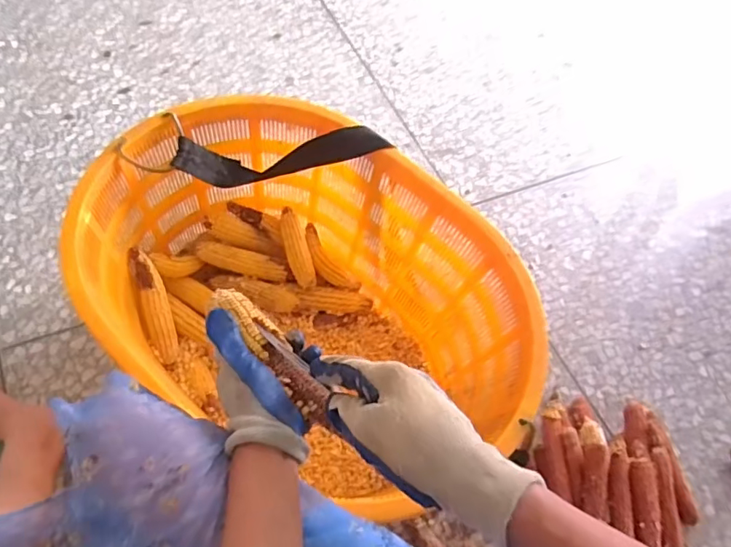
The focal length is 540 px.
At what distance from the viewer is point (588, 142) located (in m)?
1.394

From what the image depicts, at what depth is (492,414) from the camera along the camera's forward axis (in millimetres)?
677

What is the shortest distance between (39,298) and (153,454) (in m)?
0.731

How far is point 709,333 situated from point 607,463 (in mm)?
449

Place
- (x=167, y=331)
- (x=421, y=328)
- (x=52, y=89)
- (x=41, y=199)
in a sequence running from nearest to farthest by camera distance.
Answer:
(x=167, y=331)
(x=421, y=328)
(x=41, y=199)
(x=52, y=89)

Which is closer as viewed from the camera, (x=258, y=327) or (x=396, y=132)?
(x=258, y=327)

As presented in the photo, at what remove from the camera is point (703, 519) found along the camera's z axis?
3.063 ft

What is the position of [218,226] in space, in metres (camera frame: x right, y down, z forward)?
(-0.254, -0.078, 0.919)

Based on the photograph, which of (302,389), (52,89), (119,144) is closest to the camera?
(302,389)

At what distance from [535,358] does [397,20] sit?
4.035 ft

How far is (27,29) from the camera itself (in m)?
1.352

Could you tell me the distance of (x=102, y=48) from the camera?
1.358 metres

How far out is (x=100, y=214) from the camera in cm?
72.2

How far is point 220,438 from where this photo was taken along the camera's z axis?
16.56 inches

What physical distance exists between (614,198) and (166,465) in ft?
3.885

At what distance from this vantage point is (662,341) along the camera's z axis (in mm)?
1110

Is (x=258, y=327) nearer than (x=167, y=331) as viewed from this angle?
Yes

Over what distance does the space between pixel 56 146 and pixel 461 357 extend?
96.0 cm

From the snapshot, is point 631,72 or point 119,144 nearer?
point 119,144

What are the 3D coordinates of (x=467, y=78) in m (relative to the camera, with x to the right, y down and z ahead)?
(0.247, -0.485, 1.448)

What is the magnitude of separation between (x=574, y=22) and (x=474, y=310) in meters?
1.253

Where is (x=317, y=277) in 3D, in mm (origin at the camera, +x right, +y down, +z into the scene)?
(-90, 10, 973)

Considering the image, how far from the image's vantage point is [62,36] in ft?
4.456
